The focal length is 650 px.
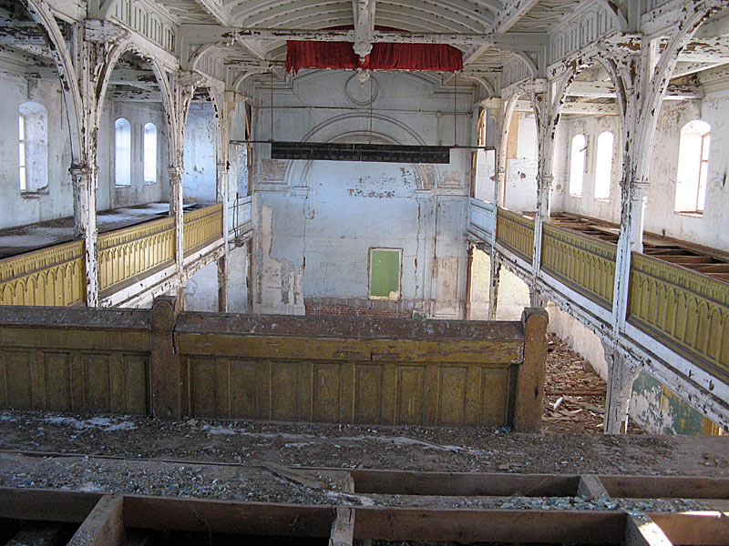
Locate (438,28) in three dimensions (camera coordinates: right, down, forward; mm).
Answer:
(1862, -6134, 16359)

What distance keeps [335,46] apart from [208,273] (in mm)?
10843

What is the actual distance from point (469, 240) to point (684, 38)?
14.3 metres

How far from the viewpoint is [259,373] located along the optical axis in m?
5.90

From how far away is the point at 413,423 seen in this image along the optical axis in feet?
19.3

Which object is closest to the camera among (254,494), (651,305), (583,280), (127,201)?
(254,494)

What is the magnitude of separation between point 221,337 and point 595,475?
3.25 meters

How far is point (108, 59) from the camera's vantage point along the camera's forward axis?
32.6 ft

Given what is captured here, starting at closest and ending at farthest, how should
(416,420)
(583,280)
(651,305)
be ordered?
1. (416,420)
2. (651,305)
3. (583,280)

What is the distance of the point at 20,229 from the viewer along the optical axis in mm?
15133

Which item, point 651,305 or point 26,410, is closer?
point 26,410

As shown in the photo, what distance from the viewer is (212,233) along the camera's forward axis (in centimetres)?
1738

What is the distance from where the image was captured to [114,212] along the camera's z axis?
19469 millimetres

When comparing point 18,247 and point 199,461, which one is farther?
point 18,247

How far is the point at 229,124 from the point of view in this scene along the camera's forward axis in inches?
741

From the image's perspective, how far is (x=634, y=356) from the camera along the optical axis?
907 cm

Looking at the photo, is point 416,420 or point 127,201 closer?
point 416,420

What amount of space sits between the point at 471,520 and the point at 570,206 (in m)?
20.8

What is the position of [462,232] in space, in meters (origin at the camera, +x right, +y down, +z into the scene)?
(3.43, -1.42, 22.86)

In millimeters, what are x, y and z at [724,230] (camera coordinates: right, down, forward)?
(7900, -929, 14305)

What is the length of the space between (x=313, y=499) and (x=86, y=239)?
6869 mm

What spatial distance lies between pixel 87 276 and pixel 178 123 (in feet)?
16.5

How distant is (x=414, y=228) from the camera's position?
75.3ft
